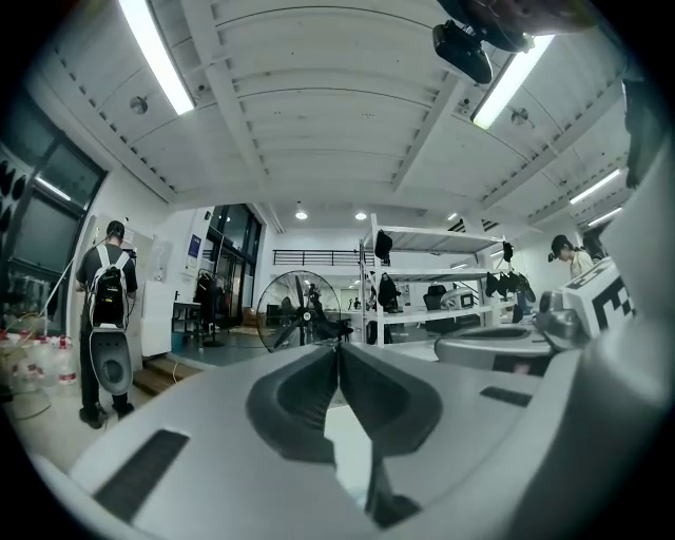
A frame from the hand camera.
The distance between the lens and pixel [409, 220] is 661.8 cm.
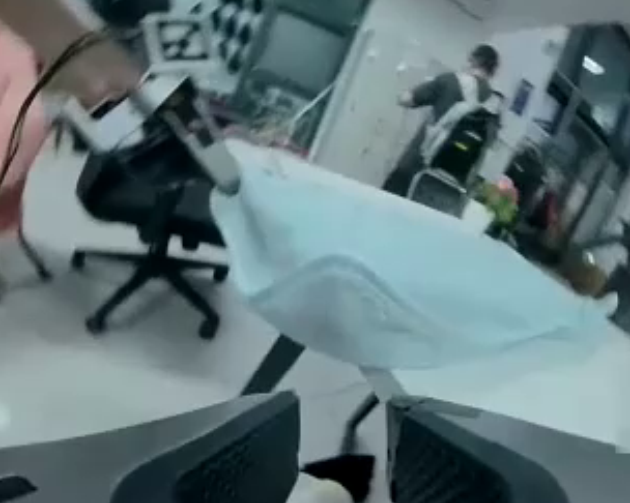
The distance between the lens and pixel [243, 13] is 270.8 cm.
